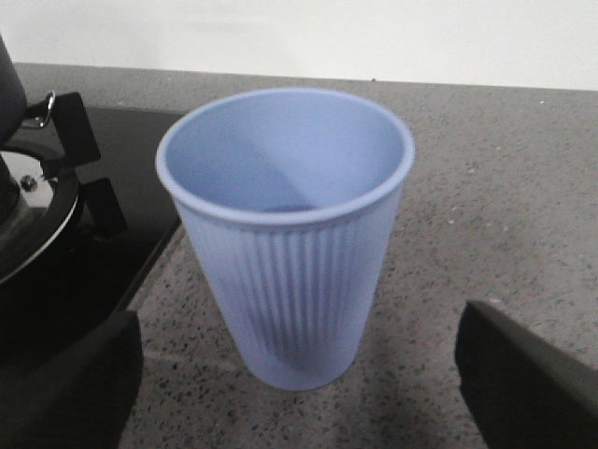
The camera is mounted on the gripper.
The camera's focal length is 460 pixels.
The left-right offset of the pale blue ribbed cup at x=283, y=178 with respect to the end effector is 0.8 centimetres to the left.
The photo places the pale blue ribbed cup at a depth of 19.8 centimetres.
The vertical component of the pale blue ribbed cup's offset from the gripper axis, in the wrist image, is 1.6 centimetres up.
